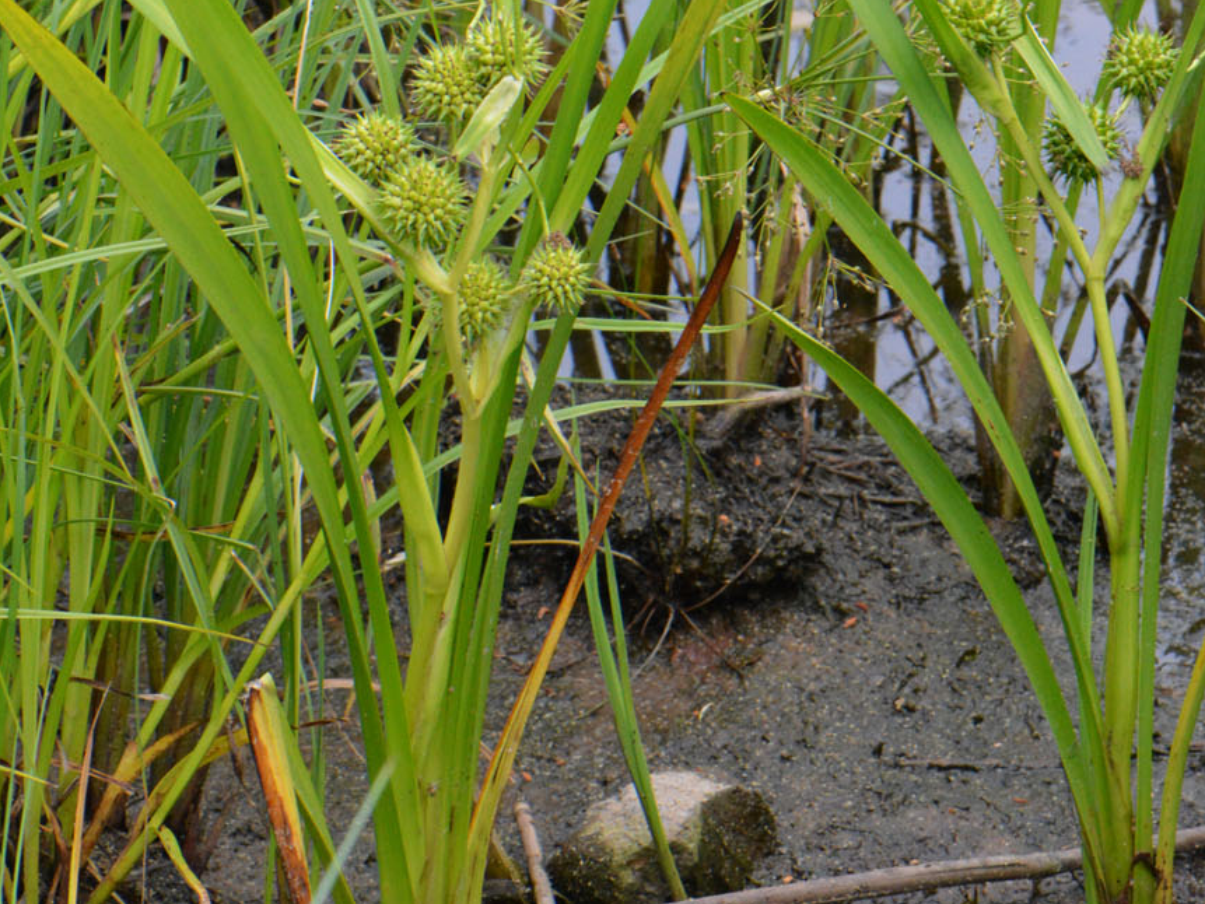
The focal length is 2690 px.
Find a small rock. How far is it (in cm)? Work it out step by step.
Pixel: (693, 838)
Opposite edges: (550, 875), (771, 816)
Apparent size = √((771 - 550)² + (875 - 816)²) = 229 px
Actual size ≈ 8.6 cm
Distance from the camera = focal length × actual size / apparent size = 2690 × 8.6 / 229 = 101.0 cm
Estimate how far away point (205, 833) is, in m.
1.015
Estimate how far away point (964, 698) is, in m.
1.147
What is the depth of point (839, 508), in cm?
127.6
